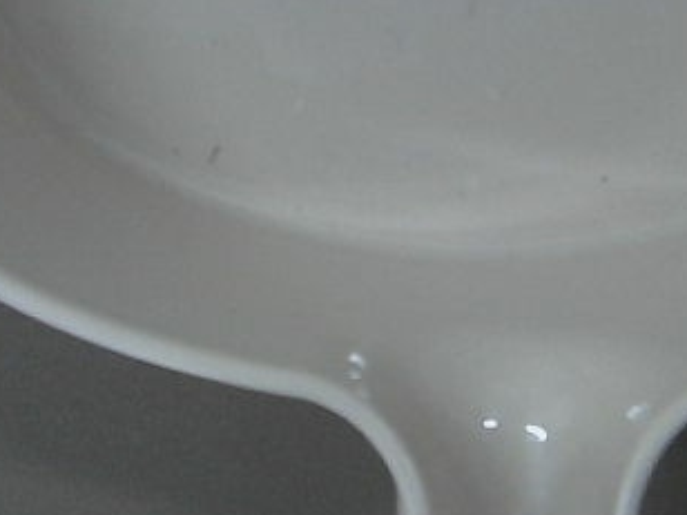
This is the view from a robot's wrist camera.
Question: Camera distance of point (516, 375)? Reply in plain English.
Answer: I'd say 159 mm.

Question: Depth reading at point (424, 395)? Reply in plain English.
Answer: The depth is 155 mm.

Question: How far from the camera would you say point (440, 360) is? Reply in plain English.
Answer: I'd estimate 159 mm.

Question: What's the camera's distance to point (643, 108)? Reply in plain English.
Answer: It's about 186 mm away.

